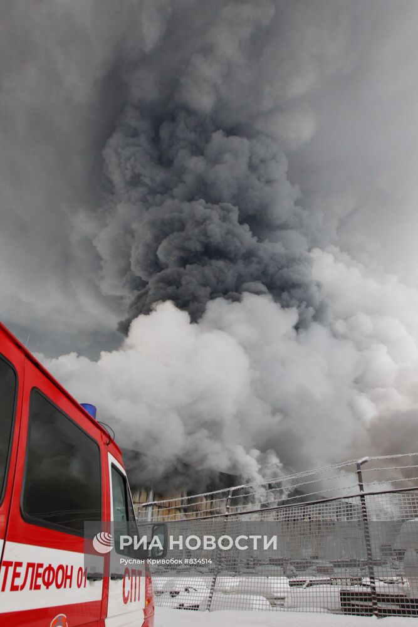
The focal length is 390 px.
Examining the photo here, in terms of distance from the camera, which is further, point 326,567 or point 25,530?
point 326,567

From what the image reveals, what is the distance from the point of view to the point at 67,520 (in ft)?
5.78

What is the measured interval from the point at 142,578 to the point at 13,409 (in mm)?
2018

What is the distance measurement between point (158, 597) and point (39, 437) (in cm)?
730

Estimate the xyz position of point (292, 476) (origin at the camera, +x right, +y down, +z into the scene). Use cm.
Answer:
(143, 278, 655)

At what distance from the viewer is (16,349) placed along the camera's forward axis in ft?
5.15

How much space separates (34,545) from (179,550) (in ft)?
22.9

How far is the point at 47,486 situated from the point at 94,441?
0.64 m

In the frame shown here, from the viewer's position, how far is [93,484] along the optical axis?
215 centimetres

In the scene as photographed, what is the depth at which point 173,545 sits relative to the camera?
7.82m

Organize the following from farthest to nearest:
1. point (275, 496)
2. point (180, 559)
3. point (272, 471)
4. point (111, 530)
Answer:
point (272, 471)
point (275, 496)
point (180, 559)
point (111, 530)

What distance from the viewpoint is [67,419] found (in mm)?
1970

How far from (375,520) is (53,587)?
4.37 m

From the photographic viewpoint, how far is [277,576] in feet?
17.8

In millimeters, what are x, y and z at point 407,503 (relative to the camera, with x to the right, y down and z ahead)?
(2381, 2287, 4629)

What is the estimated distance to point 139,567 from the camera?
2705mm

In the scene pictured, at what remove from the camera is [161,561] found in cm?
593

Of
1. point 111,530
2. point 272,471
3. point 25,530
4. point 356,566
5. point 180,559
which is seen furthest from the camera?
point 272,471

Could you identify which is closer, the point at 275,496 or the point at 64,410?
the point at 64,410

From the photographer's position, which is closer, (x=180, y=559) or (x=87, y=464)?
(x=87, y=464)

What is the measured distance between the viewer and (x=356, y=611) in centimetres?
453

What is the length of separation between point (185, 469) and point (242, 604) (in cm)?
4428

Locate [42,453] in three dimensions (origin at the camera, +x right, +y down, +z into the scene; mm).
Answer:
(-714, 599, 1655)
